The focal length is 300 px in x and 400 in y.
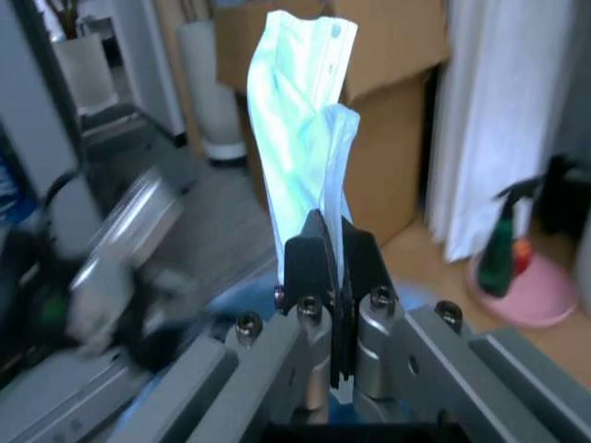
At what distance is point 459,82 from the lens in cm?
72.6

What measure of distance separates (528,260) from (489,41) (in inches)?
15.98

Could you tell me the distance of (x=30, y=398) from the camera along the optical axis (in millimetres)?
607

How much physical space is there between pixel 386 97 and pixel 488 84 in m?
0.222

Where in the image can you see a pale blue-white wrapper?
[300,138]

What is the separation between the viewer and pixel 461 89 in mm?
722

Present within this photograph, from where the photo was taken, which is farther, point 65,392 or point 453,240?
point 453,240

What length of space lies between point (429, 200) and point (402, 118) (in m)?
0.245

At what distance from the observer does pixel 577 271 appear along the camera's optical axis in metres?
0.706

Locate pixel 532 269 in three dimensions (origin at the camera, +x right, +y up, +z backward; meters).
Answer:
(0.600, -0.087, -0.736)

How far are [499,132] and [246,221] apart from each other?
80.4 centimetres

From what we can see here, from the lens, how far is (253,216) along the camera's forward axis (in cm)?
114.4

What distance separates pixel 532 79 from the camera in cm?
63.5

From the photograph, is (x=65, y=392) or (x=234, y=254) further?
(x=234, y=254)

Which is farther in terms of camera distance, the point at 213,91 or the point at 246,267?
the point at 213,91

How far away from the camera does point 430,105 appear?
865 mm

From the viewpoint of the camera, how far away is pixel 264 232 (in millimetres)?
1063

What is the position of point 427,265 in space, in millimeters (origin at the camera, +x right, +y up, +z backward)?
(373, -89, -823)
